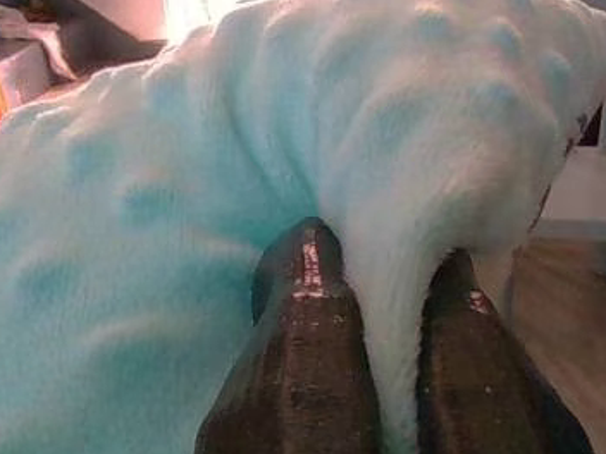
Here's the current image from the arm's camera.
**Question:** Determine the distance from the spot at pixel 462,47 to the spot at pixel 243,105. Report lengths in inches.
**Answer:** Roughly 1.5 in.

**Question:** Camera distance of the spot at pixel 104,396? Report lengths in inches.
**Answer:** The camera is 3.5 in from the spot at pixel 104,396.

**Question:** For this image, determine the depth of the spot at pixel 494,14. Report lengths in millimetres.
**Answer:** 122 mm or so.

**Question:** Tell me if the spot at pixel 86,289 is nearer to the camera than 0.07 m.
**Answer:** nope

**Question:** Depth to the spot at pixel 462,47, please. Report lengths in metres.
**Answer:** About 0.105 m from the camera.

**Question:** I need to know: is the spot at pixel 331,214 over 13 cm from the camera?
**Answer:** nope

